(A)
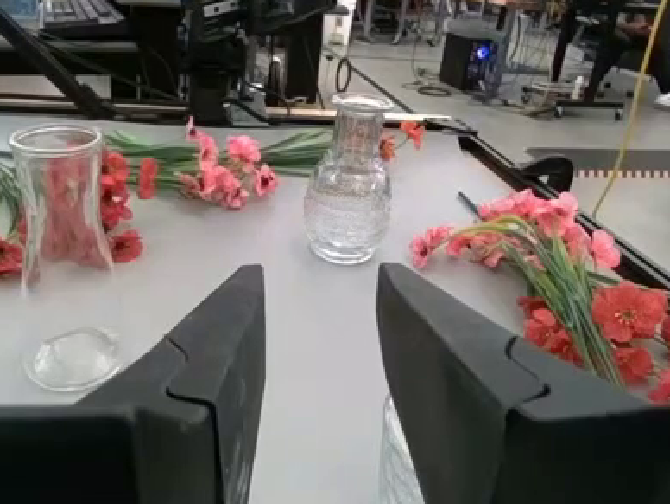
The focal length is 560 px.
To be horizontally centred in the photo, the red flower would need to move left.
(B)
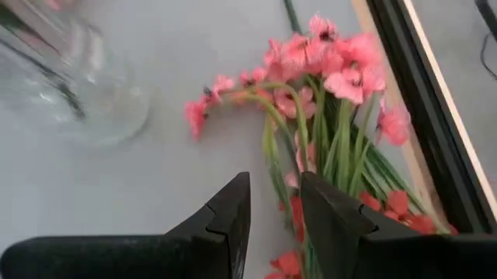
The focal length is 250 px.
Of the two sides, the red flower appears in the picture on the right.
